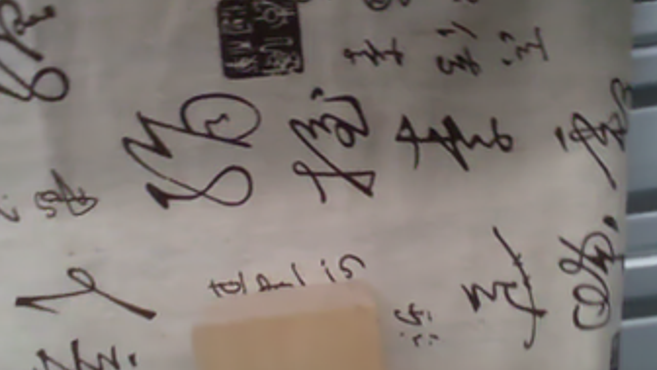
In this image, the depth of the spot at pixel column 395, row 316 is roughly 13.2 in.
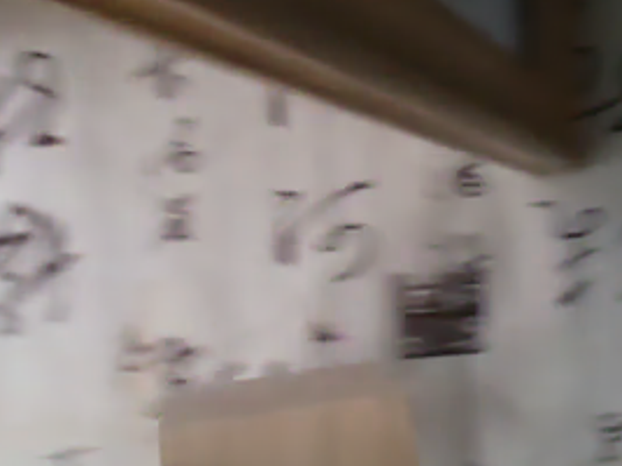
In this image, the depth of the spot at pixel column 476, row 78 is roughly 9.3 in.
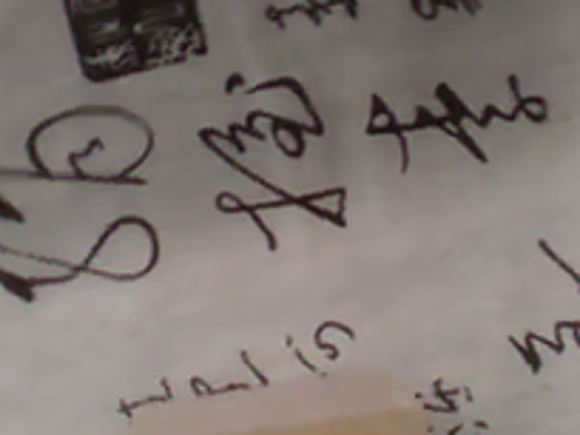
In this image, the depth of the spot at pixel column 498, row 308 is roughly 11.9 in.
